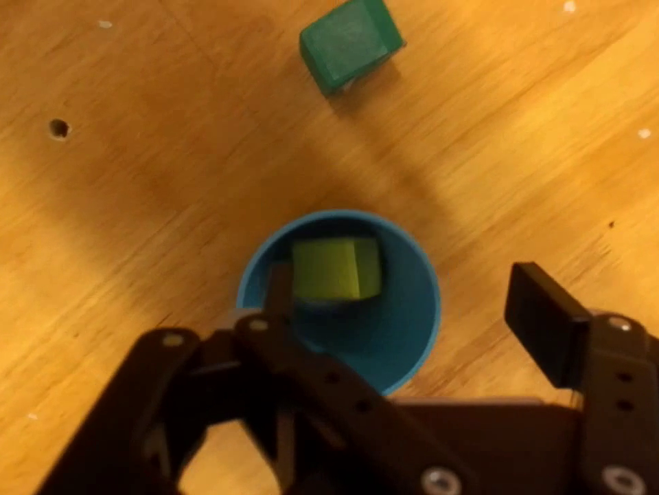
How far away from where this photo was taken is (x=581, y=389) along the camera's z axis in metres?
0.094

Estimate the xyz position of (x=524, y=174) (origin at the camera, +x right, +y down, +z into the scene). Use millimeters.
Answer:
(100, -37, 260)

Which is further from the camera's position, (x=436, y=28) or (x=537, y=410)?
(x=436, y=28)

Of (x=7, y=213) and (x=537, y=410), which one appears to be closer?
(x=537, y=410)

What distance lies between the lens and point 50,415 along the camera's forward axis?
27.2 centimetres

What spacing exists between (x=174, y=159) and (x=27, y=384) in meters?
0.146

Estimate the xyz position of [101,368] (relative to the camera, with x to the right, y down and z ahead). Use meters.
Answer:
(-0.124, 0.066, 0.271)

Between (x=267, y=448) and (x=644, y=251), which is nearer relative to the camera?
(x=267, y=448)

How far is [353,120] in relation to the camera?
9.91 inches

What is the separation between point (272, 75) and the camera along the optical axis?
0.806ft

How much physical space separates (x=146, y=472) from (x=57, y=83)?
0.225 m

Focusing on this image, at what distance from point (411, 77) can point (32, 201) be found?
0.659 feet

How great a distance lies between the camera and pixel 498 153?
258 mm

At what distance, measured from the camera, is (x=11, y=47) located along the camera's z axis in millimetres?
237

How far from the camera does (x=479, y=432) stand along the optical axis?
9.0 centimetres

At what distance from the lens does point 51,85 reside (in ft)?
0.792

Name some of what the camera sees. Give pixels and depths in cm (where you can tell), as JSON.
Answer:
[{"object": "blue cup", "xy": [404, 336]}, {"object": "yellow block", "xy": [326, 269], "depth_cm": 22.1}]

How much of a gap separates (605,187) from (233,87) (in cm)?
19.5
